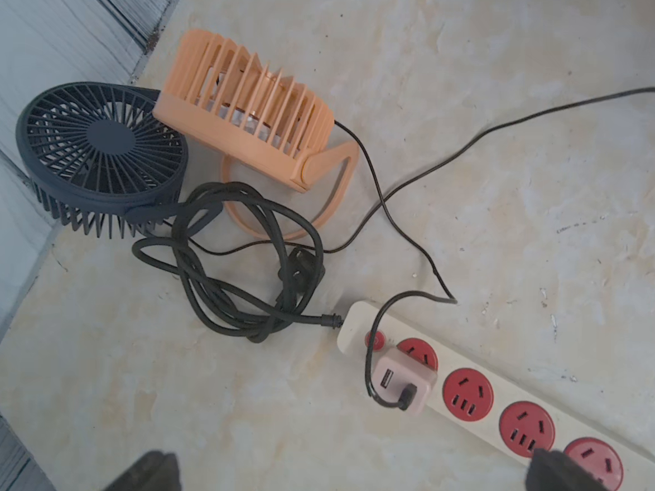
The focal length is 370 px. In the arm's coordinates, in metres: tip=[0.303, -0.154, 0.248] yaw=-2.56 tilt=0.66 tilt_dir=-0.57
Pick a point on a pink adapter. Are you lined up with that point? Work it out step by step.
Pink adapter: at (404, 378)
Going straight down, the gripper lands at: (424, 354)
Offset right in the picture ~ -0.008 m
Offset up in the picture ~ -0.009 m
Picture right, in the arm's axes = (cos(yaw), sin(yaw)) = (cos(-2.56), sin(-2.56)) = (-0.836, -0.549)
Picture up, in the arm's axes = (-sin(yaw), cos(yaw)) = (0.549, -0.836)
Move = offset right * picture right + offset up * picture up = -0.008 * (-0.836, -0.549) + (-0.009) * (0.549, -0.836) = (0.002, 0.012) m
New position = tip + move = (0.303, -0.154) + (0.002, 0.012) = (0.305, -0.142) m
Length of the move = sqrt(0.002**2 + 0.012**2) = 0.012 m
Lined up (within 0.02 m)? 0.012 < 0.02, so yes
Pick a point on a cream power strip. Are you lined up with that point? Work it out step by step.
Cream power strip: at (466, 396)
Going straight down, the gripper lands at: (424, 354)
Offset right in the picture ~ 0.031 m
Offset up in the picture ~ -0.028 m
Picture right, in the arm's axes = (cos(yaw), sin(yaw)) = (cos(-2.56), sin(-2.56)) = (-0.836, -0.549)
Picture up, in the arm's axes = (-sin(yaw), cos(yaw)) = (0.549, -0.836)
Move = offset right * picture right + offset up * picture up = 0.031 * (-0.836, -0.549) + (-0.028) * (0.549, -0.836) = (-0.041, 0.006) m
New position = tip + move = (0.303, -0.154) + (-0.041, 0.006) = (0.262, -0.148) m
Length of the move = sqrt((-0.041)**2 + 0.006**2) = 0.041 m
Lined up (within 0.02 m)? 0.041 >= 0.02, so no
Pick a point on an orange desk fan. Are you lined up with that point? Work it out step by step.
Orange desk fan: at (250, 109)
Going straight down, the gripper lands at: (424, 354)
Offset right in the picture ~ -0.096 m
Offset up in the picture ~ 0.155 m
Picture right, in the arm's axes = (cos(yaw), sin(yaw)) = (cos(-2.56), sin(-2.56)) = (-0.836, -0.549)
Picture up, in the arm's axes = (-sin(yaw), cos(yaw)) = (0.549, -0.836)
Move = offset right * picture right + offset up * picture up = -0.096 * (-0.836, -0.549) + 0.155 * (0.549, -0.836) = (0.165, -0.077) m
New position = tip + move = (0.303, -0.154) + (0.165, -0.077) = (0.468, -0.231) m
Length of the move = sqrt(0.165**2 + (-0.077)**2) = 0.182 m
Lined up (within 0.02 m)? 0.182 >= 0.02, so no
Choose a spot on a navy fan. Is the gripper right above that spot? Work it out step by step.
Navy fan: at (105, 155)
Going straight down, the gripper lands at: (424, 354)
Offset right in the picture ~ -0.250 m
Offset up in the picture ~ 0.153 m
Picture right, in the arm's axes = (cos(yaw), sin(yaw)) = (cos(-2.56), sin(-2.56)) = (-0.836, -0.549)
Picture up, in the arm's axes = (-sin(yaw), cos(yaw)) = (0.549, -0.836)
Move = offset right * picture right + offset up * picture up = -0.250 * (-0.836, -0.549) + 0.153 * (0.549, -0.836) = (0.293, 0.009) m
New position = tip + move = (0.303, -0.154) + (0.293, 0.009) = (0.596, -0.145) m
Length of the move = sqrt(0.293**2 + 0.009**2) = 0.293 m
Lined up (within 0.02 m)? 0.293 >= 0.02, so no
